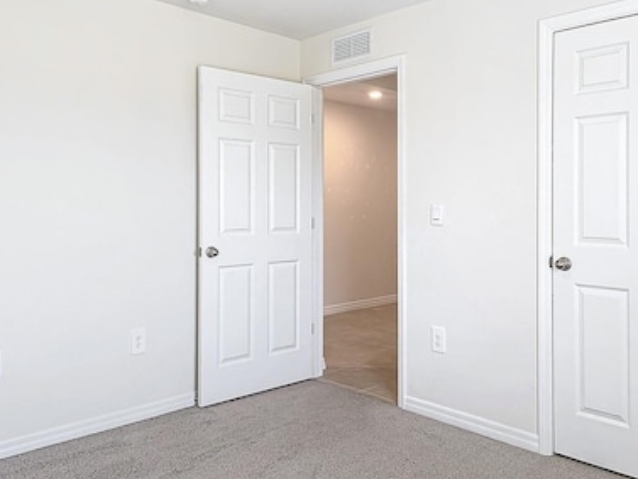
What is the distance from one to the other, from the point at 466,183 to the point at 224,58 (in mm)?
1771

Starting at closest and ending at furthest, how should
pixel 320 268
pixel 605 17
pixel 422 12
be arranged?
pixel 605 17 < pixel 422 12 < pixel 320 268

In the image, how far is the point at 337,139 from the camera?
21.4 ft

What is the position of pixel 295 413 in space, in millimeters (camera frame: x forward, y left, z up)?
(3534, 123, -995)

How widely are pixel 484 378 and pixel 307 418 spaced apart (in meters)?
1.03

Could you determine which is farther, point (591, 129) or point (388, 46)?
point (388, 46)

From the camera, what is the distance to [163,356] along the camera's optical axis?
3.62 meters

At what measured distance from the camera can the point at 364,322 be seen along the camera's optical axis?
6137mm

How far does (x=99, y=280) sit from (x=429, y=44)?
2.23 metres

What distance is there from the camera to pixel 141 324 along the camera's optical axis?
3.53 meters

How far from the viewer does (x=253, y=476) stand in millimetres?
2750

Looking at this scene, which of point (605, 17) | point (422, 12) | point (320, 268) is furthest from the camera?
point (320, 268)

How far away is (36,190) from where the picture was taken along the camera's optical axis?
10.2 ft

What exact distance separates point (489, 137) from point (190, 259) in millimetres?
1914

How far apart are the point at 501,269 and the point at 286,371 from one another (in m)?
1.73

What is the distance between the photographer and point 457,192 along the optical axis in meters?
3.19

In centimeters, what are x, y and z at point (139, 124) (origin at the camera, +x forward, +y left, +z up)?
(346, 100, 66)

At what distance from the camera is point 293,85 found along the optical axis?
3992 millimetres

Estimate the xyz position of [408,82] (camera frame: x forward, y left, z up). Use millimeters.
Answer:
(3415, -531, 929)

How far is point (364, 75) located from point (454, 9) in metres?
0.77

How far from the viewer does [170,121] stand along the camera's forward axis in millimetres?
3585

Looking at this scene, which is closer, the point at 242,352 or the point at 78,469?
the point at 78,469
